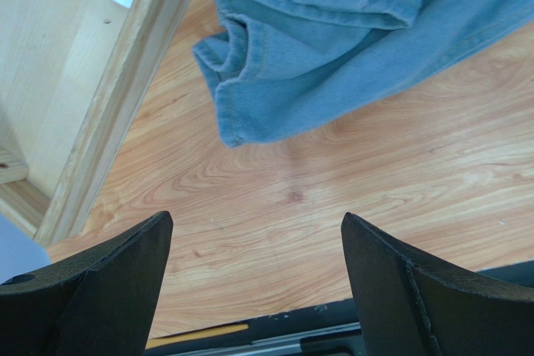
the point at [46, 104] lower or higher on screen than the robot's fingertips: higher
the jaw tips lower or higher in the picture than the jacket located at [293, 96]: lower
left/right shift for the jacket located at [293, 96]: right 31 millimetres
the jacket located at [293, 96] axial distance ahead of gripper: 162 millimetres
